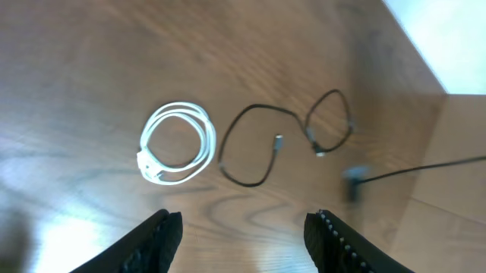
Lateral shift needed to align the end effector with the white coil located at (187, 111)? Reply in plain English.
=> Lining my fingers up with the white coil located at (187, 111) takes a sideways move of 0.086 m left.
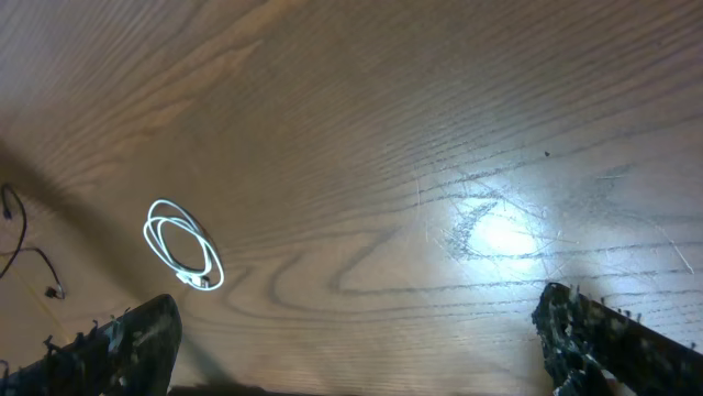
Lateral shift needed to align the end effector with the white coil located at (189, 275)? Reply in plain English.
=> Lining my fingers up with the white coil located at (189, 275) takes a sideways move of 0.213 m left.
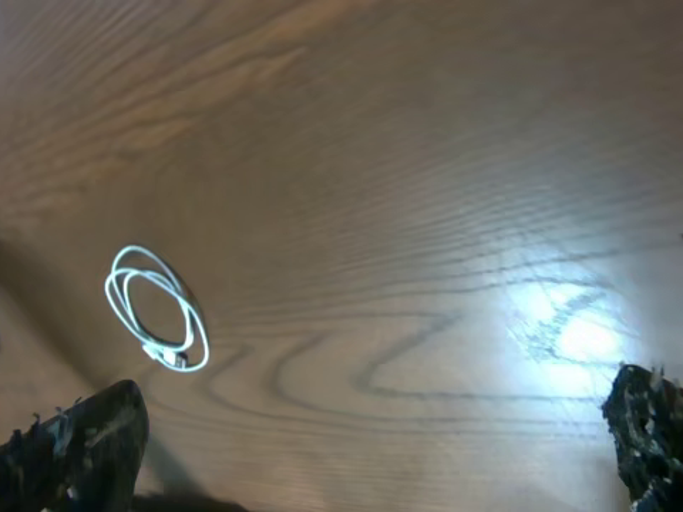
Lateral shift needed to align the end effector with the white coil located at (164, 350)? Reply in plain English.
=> Lining my fingers up with the white coil located at (164, 350) takes a sideways move of 0.200 m left.
